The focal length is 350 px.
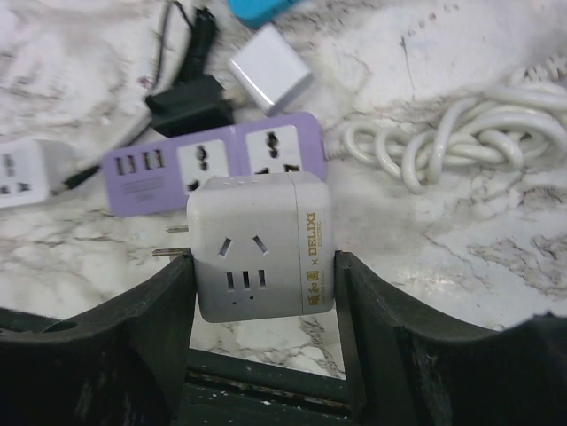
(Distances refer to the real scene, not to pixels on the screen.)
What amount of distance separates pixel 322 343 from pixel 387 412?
191mm

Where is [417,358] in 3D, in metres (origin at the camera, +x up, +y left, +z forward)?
(-0.027, -0.025, 0.065)

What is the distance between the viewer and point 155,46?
26.5cm

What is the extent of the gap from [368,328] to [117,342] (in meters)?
0.06

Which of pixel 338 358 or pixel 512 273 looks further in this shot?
pixel 338 358

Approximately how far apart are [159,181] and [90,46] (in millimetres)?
133

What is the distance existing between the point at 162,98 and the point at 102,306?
18.2 cm

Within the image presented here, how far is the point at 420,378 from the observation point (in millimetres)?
64

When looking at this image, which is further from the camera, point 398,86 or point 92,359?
point 398,86

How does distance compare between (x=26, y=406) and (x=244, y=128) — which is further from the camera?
(x=244, y=128)

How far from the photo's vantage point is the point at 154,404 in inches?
3.55

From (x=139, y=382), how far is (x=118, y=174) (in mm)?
201

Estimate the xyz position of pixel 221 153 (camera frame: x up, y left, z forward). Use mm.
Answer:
(42, 44, 233)

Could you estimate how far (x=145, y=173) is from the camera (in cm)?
24.4

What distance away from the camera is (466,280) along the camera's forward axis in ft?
0.80

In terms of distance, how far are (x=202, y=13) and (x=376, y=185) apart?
17.1cm

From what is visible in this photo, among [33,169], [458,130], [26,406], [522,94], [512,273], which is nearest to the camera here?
[26,406]

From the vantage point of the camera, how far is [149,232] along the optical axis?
0.28m

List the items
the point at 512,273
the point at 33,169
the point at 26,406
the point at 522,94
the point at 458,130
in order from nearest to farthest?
the point at 26,406, the point at 522,94, the point at 458,130, the point at 512,273, the point at 33,169

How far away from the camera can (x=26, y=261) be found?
12.04 inches

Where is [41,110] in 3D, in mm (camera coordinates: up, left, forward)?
(88, 206, 288)

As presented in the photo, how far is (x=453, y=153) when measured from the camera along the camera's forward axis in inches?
8.02

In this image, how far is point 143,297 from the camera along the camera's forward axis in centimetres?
9.5
